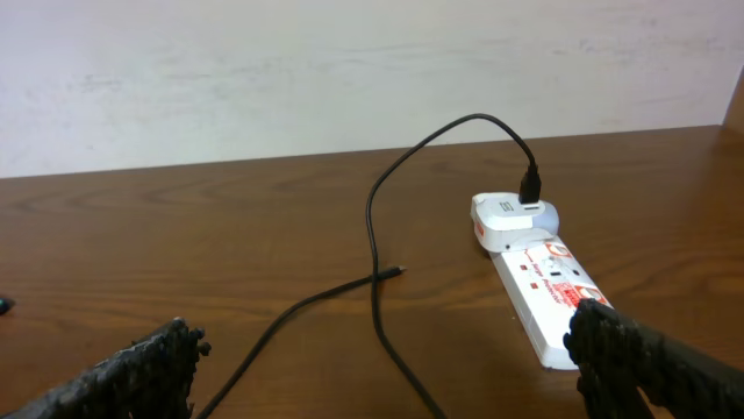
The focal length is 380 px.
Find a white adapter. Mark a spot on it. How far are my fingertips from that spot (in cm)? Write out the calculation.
Where the fingertips would meet: at (367, 346), depth ≈ 9.5 cm
White adapter: at (546, 279), depth ≈ 29.7 cm
Ahead = object depth − fingertip depth = 29.7 − 9.5 = 20.2 cm
Right of the fingertips ≈ 14.1 cm
Down from the fingertips ≈ 2.2 cm
Distance = √(ahead² + right² + down²) = √(20.2² + 14.1² + 2.2²) = 24.7 cm
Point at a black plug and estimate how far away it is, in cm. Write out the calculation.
Location: (530, 185)
Edge pixels: (527, 202), (534, 165)
Apparent size = √((534 − 527)² + (202 − 165)²) = 38 px
True size ≈ 3.3 cm
Depth = focal length × true size / apparent size = 380 × 3.3 / 38 = 33.0 cm
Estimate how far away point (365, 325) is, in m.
0.31
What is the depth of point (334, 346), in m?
0.29
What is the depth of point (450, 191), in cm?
48.1
